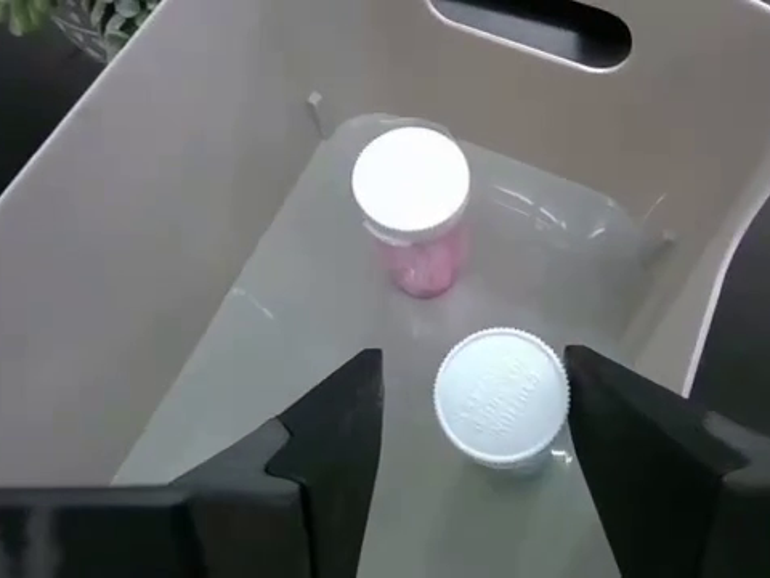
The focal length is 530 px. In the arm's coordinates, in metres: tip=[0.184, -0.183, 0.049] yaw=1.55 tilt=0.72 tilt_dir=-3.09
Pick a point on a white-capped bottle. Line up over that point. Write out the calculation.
White-capped bottle: at (498, 398)
Spot straight below the gripper: (485, 373)
Gap right in the image: about 0.001 m
Gap up in the image: about -0.007 m
Image right, in the arm's axes = (cos(yaw), sin(yaw)) = (cos(1.55), sin(1.55)) = (0.021, 1.000)
Image up, in the arm's axes = (-sin(yaw), cos(yaw)) = (-1.000, 0.021)
Move = gap right * image right + gap up * image up = 0.001 * (0.021, 1.000) + (-0.007) * (-1.000, 0.021) = (0.007, 0.001) m
Goal = tip + move = (0.184, -0.183) + (0.007, 0.001) = (0.191, -0.182) m
Distance to move = sqrt(0.007^2 + 0.001^2) = 0.007 m
Lined up before moving (within 0.02 m)? 0.007 < 0.02, so yes
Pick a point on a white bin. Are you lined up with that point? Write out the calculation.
White bin: at (214, 241)
Spot straight below the gripper: (485, 373)
Gap right in the image: about -0.079 m
Gap up in the image: about 0.045 m
Image right, in the arm's axes = (cos(yaw), sin(yaw)) = (cos(1.55), sin(1.55)) = (0.021, 1.000)
Image up, in the arm's axes = (-sin(yaw), cos(yaw)) = (-1.000, 0.021)
Move = gap right * image right + gap up * image up = -0.079 * (0.021, 1.000) + 0.045 * (-1.000, 0.021) = (-0.047, -0.078) m
Goal = tip + move = (0.184, -0.183) + (-0.047, -0.078) = (0.137, -0.261) m
Distance to move = sqrt((-0.047)^2 + (-0.078)^2) = 0.091 m
Lined up (within 0.02 m)? 0.091 >= 0.02, so no
